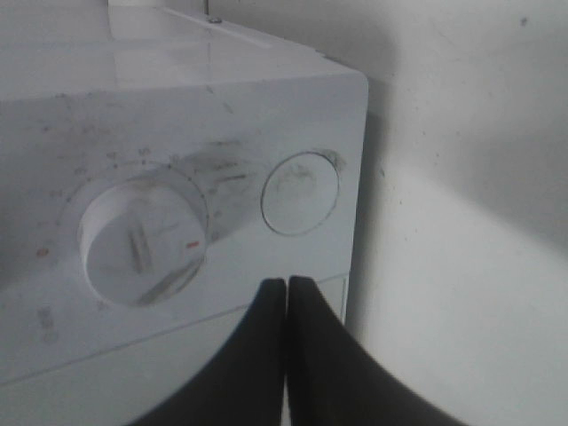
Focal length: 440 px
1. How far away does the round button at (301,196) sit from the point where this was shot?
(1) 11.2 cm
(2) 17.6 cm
(2)
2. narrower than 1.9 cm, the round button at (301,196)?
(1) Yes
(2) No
(2)
